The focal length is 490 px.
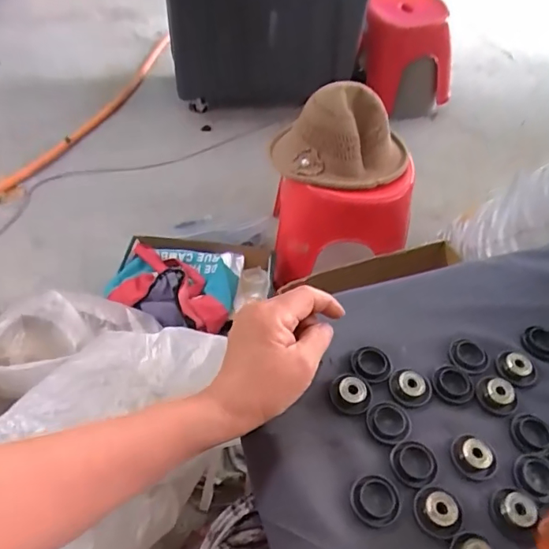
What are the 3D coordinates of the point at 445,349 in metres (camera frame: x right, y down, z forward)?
(0.154, 0.067, 0.443)

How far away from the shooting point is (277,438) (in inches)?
14.15

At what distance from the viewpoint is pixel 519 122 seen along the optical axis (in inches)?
66.88

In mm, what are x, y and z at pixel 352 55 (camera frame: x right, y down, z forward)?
(281, -785, 1759)

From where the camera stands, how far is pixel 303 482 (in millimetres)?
343

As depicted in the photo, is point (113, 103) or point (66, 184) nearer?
point (66, 184)

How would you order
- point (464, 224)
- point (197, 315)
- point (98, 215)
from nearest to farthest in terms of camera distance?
point (197, 315), point (464, 224), point (98, 215)

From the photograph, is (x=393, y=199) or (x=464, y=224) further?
(x=464, y=224)

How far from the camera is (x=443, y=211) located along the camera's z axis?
1454 mm

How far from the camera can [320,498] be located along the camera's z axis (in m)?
0.338

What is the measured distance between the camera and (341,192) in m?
0.962

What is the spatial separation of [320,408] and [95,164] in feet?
3.919

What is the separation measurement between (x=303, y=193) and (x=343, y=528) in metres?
0.740

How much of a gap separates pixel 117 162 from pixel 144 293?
628mm

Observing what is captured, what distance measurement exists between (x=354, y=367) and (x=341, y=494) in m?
0.105

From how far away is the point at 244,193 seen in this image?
1462mm

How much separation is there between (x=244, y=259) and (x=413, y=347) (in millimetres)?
689

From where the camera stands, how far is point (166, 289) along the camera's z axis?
0.919 metres

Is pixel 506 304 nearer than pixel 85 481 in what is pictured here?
No

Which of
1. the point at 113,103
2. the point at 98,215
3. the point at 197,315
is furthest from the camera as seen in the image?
the point at 113,103

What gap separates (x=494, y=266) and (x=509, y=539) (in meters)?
0.264

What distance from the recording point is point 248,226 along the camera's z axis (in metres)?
1.041

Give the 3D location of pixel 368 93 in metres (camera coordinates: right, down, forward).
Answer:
(0.185, -0.356, 0.964)
